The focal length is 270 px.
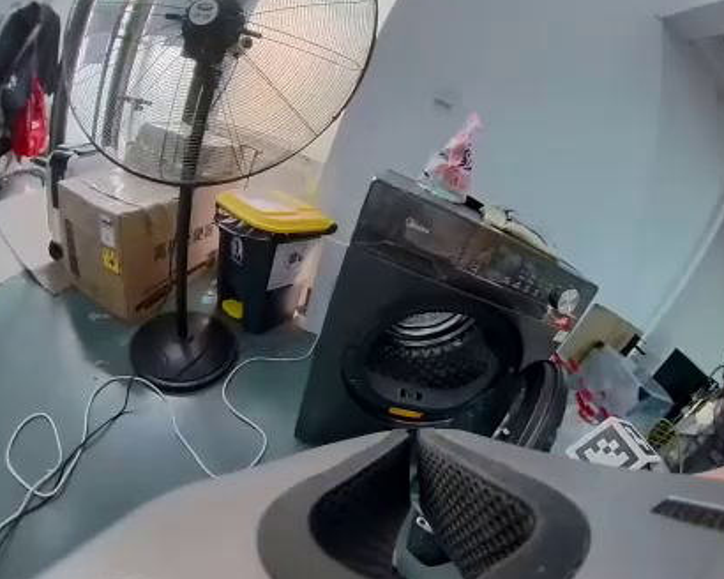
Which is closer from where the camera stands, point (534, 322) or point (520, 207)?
point (534, 322)

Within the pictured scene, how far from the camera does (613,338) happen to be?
1.28 meters

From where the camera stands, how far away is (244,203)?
96.3cm

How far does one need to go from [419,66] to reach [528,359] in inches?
46.14

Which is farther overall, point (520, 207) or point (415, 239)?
point (520, 207)

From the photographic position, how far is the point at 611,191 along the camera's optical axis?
963mm

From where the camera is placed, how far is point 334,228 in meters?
1.16

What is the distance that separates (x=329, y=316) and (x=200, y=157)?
55.4 centimetres

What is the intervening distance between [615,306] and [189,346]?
225.4 centimetres

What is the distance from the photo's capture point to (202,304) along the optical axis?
1.23 m

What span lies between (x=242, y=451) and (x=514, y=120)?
1.62 m

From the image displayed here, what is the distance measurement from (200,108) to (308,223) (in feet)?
1.79

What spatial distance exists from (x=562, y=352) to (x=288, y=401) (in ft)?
5.32

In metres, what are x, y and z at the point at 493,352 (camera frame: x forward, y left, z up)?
(0.627, -0.340, -0.165)

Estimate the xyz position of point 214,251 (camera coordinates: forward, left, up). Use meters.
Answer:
(1.406, 0.811, 0.209)

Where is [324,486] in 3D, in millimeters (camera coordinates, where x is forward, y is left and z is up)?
(61, 12, -52)

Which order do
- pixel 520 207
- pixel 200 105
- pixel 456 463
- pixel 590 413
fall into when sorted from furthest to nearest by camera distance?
pixel 520 207, pixel 590 413, pixel 200 105, pixel 456 463

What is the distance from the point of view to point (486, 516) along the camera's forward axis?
54 mm

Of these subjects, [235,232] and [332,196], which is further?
[332,196]

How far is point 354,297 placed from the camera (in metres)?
0.55

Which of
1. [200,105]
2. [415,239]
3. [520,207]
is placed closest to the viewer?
[415,239]

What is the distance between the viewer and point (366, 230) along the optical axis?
0.49m

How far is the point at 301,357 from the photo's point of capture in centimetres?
116.7
